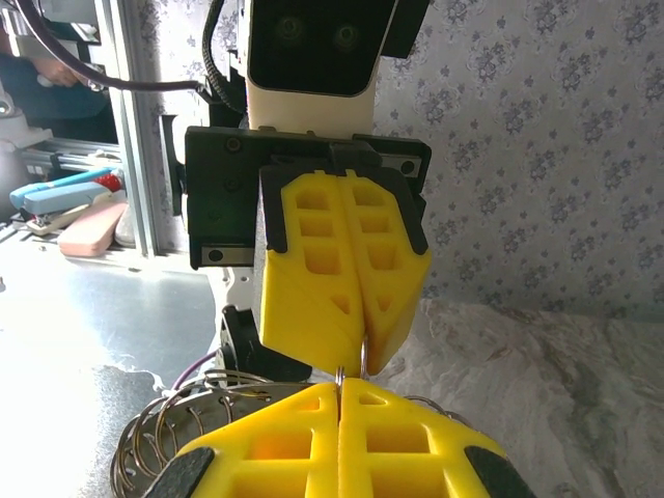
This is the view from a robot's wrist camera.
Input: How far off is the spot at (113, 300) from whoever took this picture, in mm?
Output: 581
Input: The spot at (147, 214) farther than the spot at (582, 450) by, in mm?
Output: 206
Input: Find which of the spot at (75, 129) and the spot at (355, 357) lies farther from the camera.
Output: spot at (75, 129)
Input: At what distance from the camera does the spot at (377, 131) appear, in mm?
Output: 594
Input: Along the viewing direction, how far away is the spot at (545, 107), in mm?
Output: 567
